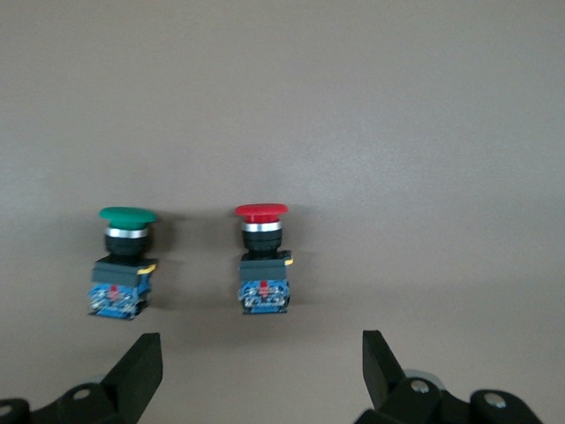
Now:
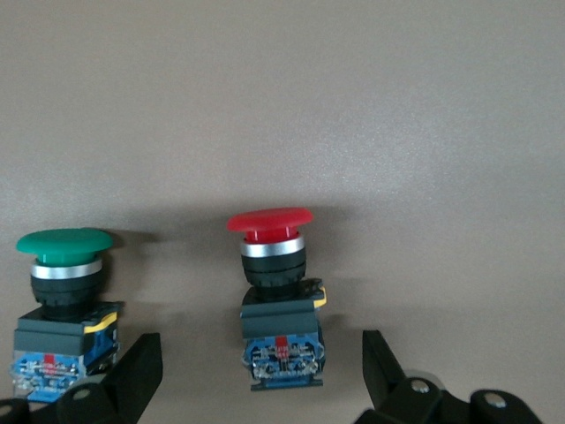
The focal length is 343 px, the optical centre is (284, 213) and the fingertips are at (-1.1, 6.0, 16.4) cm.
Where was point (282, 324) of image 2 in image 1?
[265, 273]
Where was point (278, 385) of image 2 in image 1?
[259, 311]
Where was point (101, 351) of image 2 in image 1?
[144, 288]
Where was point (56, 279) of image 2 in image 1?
[121, 237]
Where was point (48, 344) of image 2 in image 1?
[114, 278]
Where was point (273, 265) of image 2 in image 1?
[261, 237]
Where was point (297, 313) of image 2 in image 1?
[274, 267]
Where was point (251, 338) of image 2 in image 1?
[245, 281]
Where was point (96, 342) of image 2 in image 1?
[142, 282]
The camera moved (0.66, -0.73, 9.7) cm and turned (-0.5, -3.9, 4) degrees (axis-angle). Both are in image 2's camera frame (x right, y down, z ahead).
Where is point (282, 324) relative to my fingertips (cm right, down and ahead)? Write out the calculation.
In image 1: (265, 273)
Lens distortion: small
With the camera's turn undone = (265, 273) rotated by (0.5, 3.9, -4) degrees = (292, 270)
Shift in y = 270 − 324 = -54 px
Pixels from centre = 270 − 213 = 57 px
Depth = (focal length × move down − pixels from centre × move ahead) ÷ shift = (343 × (-0.73) − 57 × 9.7) ÷ (-54) = (-250.39 − 552.9) ÷ (-54) = -803.29 ÷ (-54) = 14.9 cm
Right of the camera = (x − centre x) × depth ÷ focal length = (282 − 284) × 14.9 ÷ 343 = -0.1 cm
Down from the camera = (y − centre y) × depth ÷ focal length = (324 − 213) × 14.9 ÷ 343 = 4.8 cm
From the fingertips = (right, down, depth) − fingertips = (-0.1, 4.8, 14.9) − (-1.1, 6.0, 16.4) = (1.0, -1.2, -1.5) cm
Between the fingers? maybe
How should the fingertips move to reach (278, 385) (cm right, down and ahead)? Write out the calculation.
In image 1: (259, 311)
Lens distortion: small
With the camera's turn undone = (259, 311) rotated by (0.5, 3.9, -4) degrees = (289, 308)
Shift in y = 308 − 385 = -77 px
Pixels from centre = 308 − 213 = 95 px
Depth = (focal length × move down − pixels from centre × move ahead) ÷ shift = (343 × (-0.73) − 95 × 9.7) ÷ (-77) = (-250.39 − 921.5) ÷ (-77) = -1171.89 ÷ (-77) = 15.2 cm
Right of the camera = (x − centre x) × depth ÷ focal length = (278 − 284) × 15.2 ÷ 343 = -0.3 cm
Down from the camera = (y − centre y) × depth ÷ focal length = (385 − 213) × 15.2 ÷ 343 = 7.6 cm
From the fingertips = (right, down, depth) − fingertips = (-0.3, 7.6, 15.2) − (-1.1, 6.0, 16.4) = (0.8, 1.6, -1.2) cm
Between the fingers? maybe
